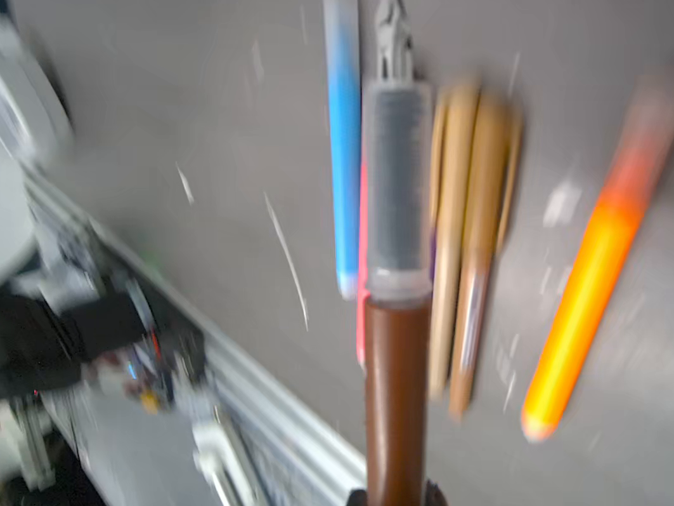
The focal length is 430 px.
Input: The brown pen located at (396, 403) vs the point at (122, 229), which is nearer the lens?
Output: brown pen located at (396, 403)
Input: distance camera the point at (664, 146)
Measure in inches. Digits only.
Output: 4.8
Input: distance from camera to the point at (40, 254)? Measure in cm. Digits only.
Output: 68.2
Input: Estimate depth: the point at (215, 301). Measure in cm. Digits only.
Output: 36.4
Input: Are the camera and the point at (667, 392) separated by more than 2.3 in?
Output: Yes.
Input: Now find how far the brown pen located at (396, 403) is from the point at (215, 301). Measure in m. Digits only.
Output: 0.313
